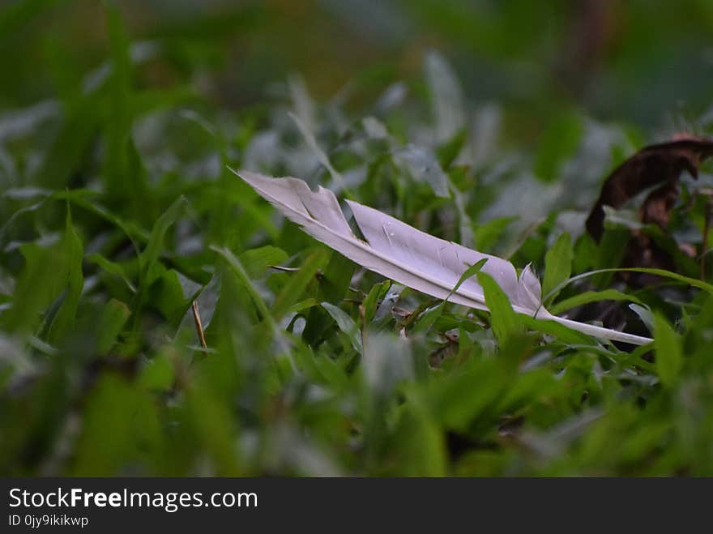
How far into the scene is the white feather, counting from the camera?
44.1cm
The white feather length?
14.8cm
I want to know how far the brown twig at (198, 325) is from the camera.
41.4cm
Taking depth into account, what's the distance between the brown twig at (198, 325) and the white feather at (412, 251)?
7.7cm
